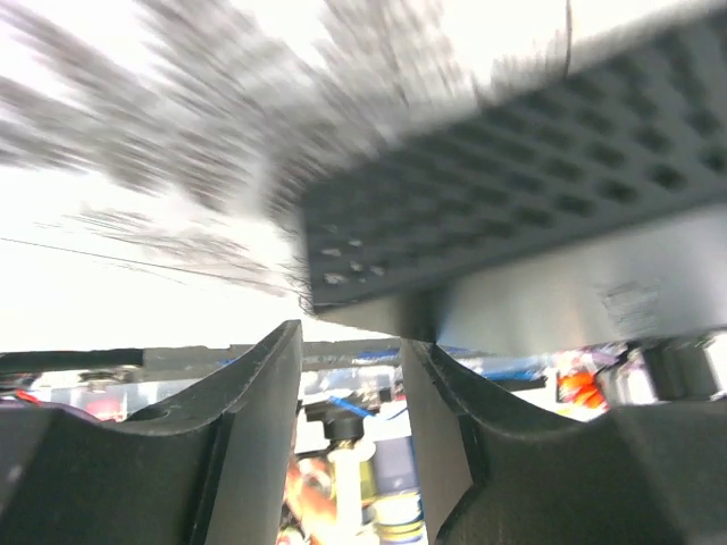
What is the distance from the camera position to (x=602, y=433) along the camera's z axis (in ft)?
0.114

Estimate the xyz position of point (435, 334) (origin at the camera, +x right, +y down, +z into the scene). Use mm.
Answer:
(21, 15, 113)

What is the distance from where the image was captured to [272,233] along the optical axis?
0.335 feet

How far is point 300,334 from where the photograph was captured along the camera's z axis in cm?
14.6

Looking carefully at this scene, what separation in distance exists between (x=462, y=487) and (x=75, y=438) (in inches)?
2.03

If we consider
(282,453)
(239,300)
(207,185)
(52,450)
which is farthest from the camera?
(239,300)

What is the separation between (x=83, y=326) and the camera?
0.523 feet

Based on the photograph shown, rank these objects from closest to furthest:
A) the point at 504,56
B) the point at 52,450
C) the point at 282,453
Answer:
the point at 52,450 → the point at 504,56 → the point at 282,453

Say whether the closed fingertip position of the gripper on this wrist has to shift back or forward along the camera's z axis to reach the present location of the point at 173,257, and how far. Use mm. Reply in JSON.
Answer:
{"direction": "back", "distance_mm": 41}

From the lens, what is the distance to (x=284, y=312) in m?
0.174

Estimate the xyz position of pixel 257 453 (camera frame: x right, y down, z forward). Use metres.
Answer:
(-0.019, 0.034, 0.085)

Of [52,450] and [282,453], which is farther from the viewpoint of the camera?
[282,453]

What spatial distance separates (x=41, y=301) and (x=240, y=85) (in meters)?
0.108

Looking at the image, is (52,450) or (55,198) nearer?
(52,450)

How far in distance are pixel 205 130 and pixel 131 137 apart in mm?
11

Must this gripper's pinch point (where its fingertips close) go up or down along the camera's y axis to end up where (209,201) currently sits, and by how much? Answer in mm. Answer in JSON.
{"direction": "up", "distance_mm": 32}

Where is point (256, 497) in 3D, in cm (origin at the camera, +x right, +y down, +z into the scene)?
(-1.9, 4.2, 8.4)

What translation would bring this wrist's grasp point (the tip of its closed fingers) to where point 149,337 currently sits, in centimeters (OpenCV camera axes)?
(-8.6, 0.8, 3.9)

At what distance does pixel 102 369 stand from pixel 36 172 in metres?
0.181

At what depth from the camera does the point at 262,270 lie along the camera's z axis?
12.6cm

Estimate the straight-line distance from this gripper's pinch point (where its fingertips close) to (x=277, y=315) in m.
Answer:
0.041

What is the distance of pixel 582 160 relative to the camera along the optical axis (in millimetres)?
61

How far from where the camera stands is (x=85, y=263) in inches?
4.13

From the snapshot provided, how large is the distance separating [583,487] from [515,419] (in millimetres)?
32

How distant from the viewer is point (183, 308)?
0.499 ft

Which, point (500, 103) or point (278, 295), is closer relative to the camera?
point (500, 103)
